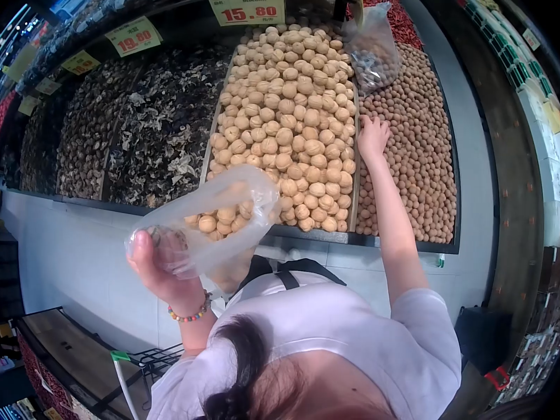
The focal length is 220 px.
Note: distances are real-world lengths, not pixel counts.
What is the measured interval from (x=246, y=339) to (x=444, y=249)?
626 millimetres

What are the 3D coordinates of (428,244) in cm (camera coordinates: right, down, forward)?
(43.4, 9.6, 51.4)

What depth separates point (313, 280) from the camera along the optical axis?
1.536 feet

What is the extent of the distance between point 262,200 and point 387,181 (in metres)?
0.27

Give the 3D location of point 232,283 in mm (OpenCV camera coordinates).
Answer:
(-89, 140, 387)

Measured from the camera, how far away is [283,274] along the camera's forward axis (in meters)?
0.47

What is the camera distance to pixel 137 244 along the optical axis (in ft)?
0.53

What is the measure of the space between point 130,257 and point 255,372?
165 mm

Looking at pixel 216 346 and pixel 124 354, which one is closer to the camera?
pixel 216 346

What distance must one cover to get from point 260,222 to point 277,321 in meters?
0.15

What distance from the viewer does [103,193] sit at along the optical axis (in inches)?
22.47

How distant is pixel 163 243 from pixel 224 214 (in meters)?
0.20

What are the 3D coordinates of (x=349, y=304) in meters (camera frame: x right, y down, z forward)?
(0.091, 0.121, 0.248)

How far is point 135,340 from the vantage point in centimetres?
119.5

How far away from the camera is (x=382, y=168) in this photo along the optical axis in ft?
1.40

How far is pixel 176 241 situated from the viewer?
7.87 inches

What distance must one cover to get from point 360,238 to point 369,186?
0.438 ft

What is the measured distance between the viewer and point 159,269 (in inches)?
7.15

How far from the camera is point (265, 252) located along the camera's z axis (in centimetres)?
135.9
